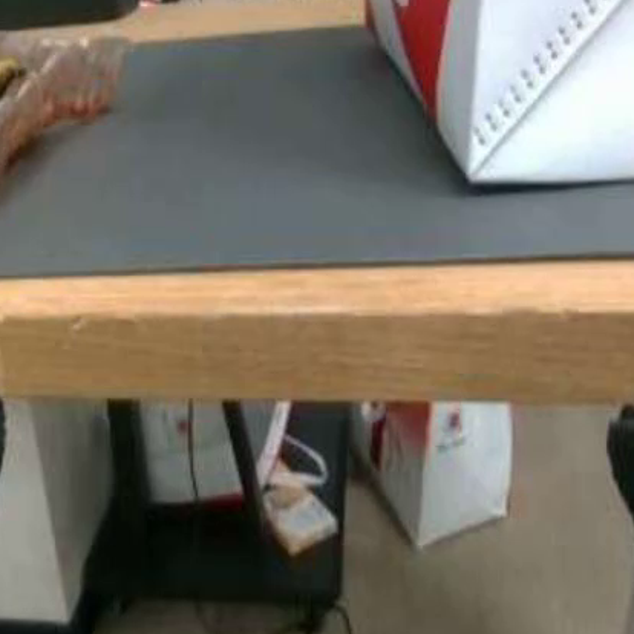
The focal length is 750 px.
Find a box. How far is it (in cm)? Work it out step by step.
Pixel: (440, 457)
Opposite edges: (372, 476), (510, 472)
Size in pixels = √((510 − 372)² + (476 − 472)²) = 138 px
Real size ≈ 26.1 cm
Distance from the camera = focal length × real size / size in pixels = 750 × 26.1 / 138 = 141.8 cm
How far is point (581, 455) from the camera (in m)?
1.542
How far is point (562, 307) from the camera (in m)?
0.197
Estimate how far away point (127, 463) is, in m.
1.360
